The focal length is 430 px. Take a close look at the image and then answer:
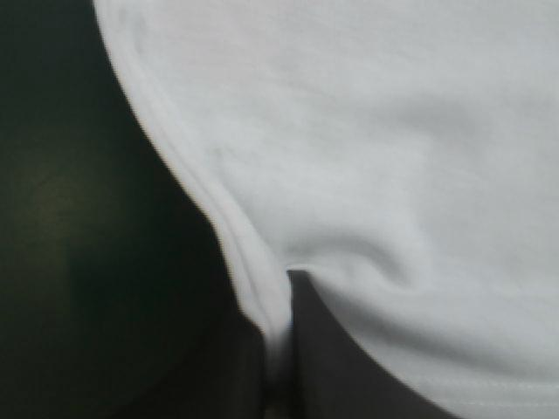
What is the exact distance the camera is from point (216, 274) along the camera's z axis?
0.12 m

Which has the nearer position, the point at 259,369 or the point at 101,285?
the point at 259,369

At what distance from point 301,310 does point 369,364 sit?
0.02 m

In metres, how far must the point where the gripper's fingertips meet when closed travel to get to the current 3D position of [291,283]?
0.02

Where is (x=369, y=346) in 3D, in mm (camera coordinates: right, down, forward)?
(26, 45, 123)

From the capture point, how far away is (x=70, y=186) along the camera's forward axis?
11.0 cm

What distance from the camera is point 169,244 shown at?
0.374 feet

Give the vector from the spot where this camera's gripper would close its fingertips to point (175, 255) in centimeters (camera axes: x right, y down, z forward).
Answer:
(-2.8, -1.4, -0.5)

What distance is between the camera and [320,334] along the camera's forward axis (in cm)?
8.4

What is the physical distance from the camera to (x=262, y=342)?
8.4 cm

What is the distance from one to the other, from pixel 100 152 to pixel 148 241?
0.03 meters

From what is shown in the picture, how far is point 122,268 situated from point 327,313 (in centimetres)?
5.6

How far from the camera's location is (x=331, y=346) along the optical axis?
7.9cm

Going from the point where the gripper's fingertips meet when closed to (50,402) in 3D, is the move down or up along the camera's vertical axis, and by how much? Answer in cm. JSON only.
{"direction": "down", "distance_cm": 2.7}

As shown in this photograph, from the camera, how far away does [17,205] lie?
0.11m

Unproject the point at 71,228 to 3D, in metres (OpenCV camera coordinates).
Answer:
(-0.052, 0.010, 0.112)

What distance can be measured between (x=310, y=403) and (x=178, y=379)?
2.1 centimetres

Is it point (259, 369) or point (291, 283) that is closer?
point (259, 369)

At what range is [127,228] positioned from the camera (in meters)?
0.11

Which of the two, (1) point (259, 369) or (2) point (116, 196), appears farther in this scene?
(2) point (116, 196)

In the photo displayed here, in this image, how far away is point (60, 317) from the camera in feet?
0.38

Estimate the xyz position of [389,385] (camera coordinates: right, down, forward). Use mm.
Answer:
(17, 30, 67)

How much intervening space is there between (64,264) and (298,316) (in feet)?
0.21
